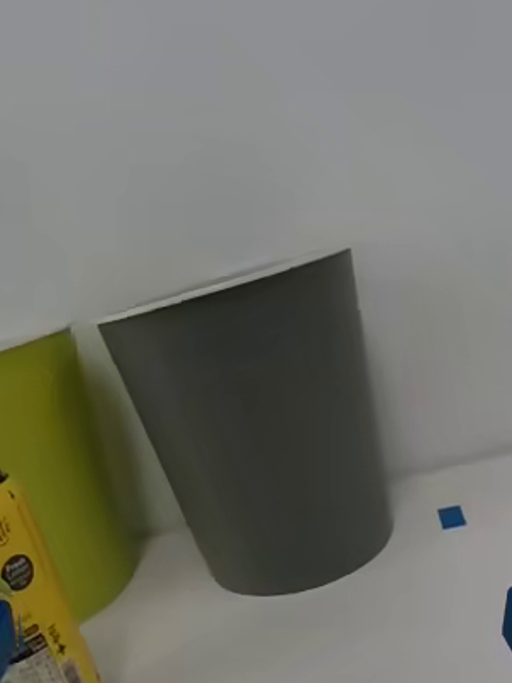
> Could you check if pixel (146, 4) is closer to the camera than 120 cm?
yes
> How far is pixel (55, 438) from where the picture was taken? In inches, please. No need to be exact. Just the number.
20
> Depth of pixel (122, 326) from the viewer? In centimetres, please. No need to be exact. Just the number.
45
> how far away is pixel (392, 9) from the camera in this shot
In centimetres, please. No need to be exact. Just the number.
56
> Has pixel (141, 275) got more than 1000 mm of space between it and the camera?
no
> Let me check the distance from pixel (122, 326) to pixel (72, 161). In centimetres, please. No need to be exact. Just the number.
23
